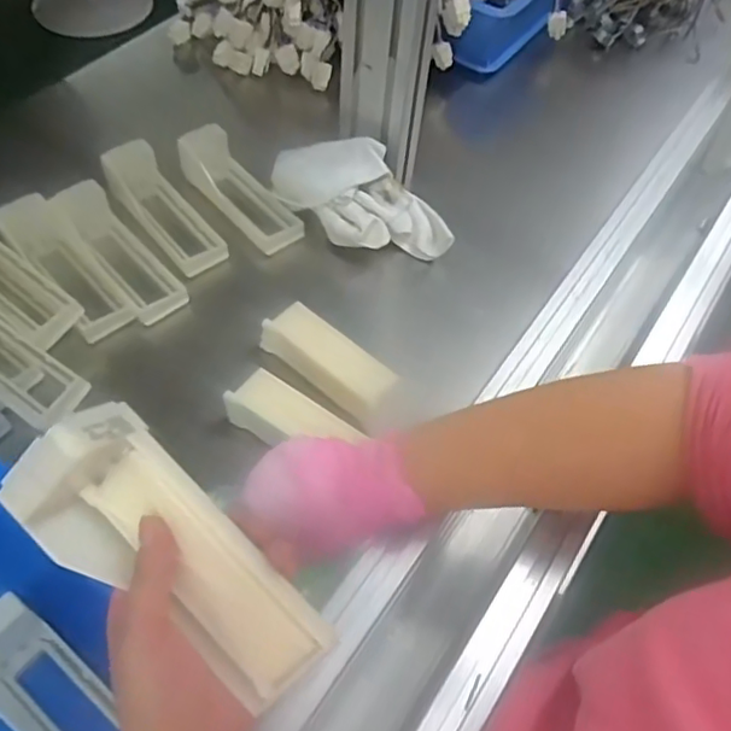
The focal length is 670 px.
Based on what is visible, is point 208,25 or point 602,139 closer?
point 208,25

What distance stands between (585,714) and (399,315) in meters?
0.491

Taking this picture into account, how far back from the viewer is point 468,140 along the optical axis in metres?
1.002

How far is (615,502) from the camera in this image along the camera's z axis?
0.363 m

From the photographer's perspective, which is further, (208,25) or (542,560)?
(208,25)

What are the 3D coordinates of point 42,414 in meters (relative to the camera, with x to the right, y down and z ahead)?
(-0.257, 0.039, 0.537)

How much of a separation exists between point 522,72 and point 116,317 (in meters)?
0.688

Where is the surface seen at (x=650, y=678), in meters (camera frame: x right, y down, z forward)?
(0.105, 0.115, 0.248)

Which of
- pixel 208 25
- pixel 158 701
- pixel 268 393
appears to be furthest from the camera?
pixel 208 25

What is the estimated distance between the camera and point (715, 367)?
0.351 m

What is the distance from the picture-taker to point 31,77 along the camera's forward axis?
7.384ft

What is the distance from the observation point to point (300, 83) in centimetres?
88.8

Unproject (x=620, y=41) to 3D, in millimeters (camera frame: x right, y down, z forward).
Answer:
(368, -467, 974)

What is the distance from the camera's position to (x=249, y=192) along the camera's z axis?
768 mm

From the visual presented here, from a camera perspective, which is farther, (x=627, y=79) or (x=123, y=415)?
(x=627, y=79)

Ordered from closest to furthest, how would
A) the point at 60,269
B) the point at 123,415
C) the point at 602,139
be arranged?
the point at 123,415 → the point at 60,269 → the point at 602,139

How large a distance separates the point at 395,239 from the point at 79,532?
488 mm

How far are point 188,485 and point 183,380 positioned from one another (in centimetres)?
32.2

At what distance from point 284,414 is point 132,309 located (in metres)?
0.209

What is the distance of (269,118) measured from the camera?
93.8cm

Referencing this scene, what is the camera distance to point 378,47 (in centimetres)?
65.6

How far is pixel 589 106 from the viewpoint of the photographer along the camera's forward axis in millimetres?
1023

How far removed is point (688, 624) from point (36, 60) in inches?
102.07
